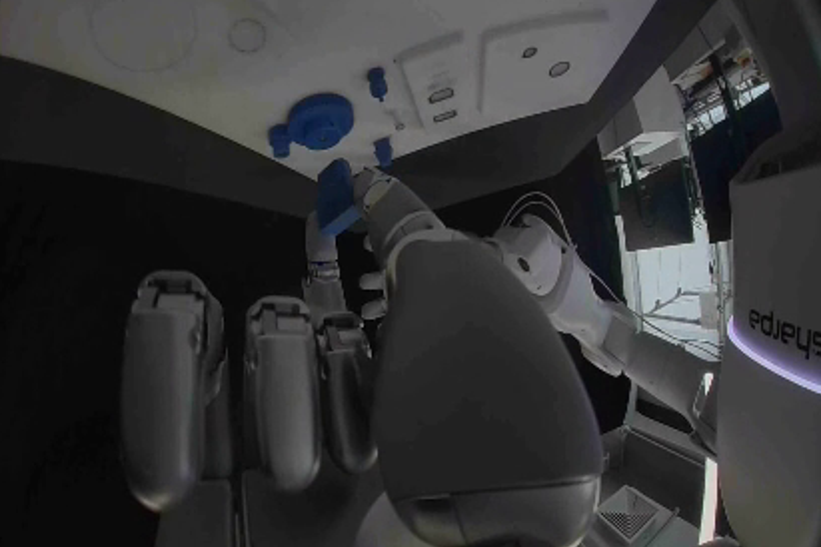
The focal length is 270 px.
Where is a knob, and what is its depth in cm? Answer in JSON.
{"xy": [320, 116], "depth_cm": 20.4}
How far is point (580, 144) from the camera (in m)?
0.412
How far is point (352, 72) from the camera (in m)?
0.182
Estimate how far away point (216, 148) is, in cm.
22.1
